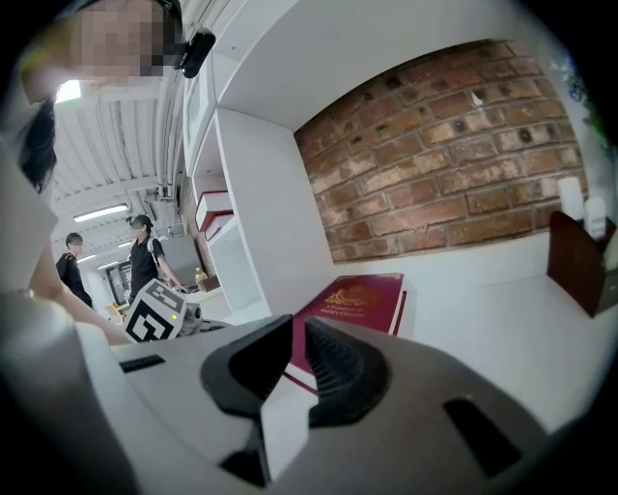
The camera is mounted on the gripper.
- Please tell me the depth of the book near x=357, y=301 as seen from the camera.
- 24.1 centimetres
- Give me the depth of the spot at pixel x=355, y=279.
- 33.5 centimetres
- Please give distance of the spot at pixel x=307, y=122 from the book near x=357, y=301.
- 54.6 centimetres
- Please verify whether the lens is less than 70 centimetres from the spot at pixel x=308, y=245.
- yes
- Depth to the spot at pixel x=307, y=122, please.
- 40.1 centimetres
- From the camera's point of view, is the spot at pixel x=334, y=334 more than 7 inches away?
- no
